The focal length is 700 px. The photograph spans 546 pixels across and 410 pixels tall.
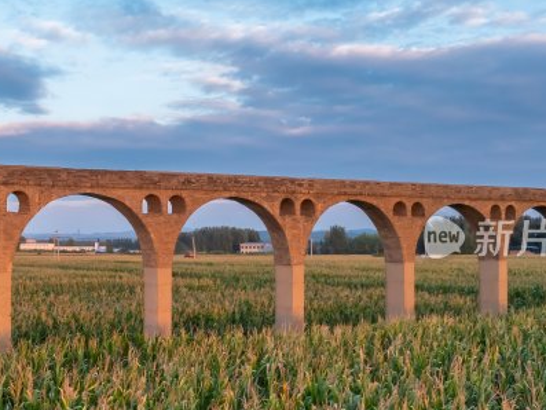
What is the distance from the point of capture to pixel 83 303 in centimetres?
2367

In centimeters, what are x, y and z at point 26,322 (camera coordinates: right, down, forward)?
(-681, 326, 1872)

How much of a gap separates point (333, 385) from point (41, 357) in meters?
4.92

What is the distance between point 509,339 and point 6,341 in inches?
390

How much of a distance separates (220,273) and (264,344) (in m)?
30.4

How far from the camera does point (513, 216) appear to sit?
2260 cm

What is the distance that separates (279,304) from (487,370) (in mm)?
8953

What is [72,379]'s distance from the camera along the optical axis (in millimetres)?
9671

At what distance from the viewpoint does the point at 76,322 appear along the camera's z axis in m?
19.3

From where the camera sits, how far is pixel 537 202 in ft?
75.8

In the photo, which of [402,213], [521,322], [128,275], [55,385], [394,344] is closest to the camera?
[55,385]

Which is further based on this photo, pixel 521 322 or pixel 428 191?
pixel 428 191

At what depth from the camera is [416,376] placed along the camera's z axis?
1051 centimetres

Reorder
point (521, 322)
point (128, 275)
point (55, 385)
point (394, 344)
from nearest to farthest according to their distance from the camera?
point (55, 385) < point (394, 344) < point (521, 322) < point (128, 275)

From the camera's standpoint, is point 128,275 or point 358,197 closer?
point 358,197

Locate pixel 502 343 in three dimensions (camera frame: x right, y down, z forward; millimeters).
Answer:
(4199, 2573, 13597)

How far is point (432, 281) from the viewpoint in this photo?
129ft

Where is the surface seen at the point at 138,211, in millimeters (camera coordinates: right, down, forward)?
(-3016, 137, 15512)

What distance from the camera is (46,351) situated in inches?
436

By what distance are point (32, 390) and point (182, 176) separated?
837 centimetres

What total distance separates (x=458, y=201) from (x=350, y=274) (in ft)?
70.7

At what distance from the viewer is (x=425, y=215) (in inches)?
813

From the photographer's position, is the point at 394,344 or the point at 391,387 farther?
the point at 394,344
